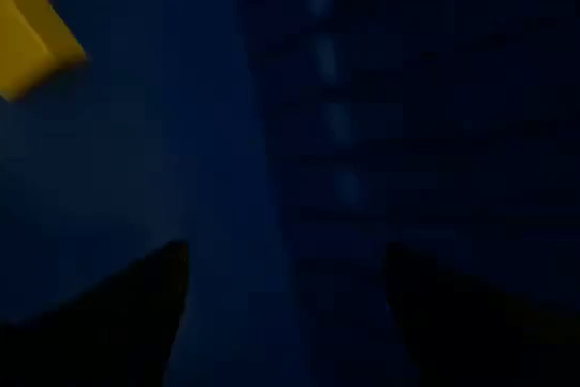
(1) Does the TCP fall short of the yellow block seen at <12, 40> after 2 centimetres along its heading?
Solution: Yes
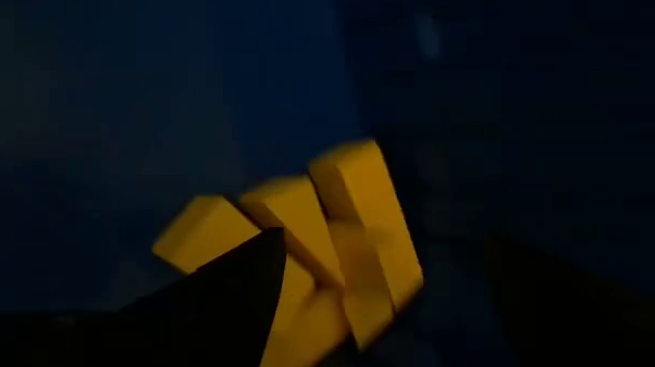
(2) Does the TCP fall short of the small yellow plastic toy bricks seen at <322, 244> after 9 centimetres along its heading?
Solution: No
